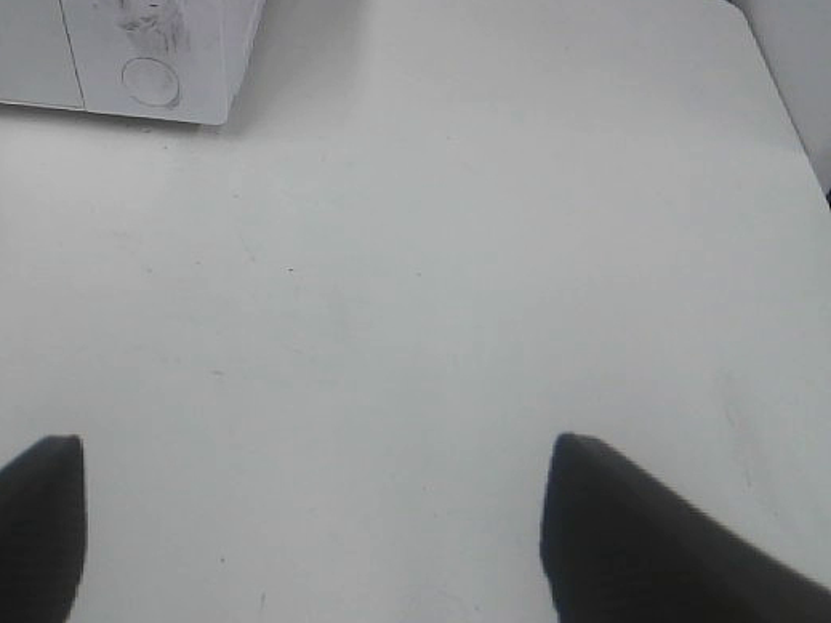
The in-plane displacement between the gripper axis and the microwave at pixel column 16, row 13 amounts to 0.168 m to the left and 0.052 m up.
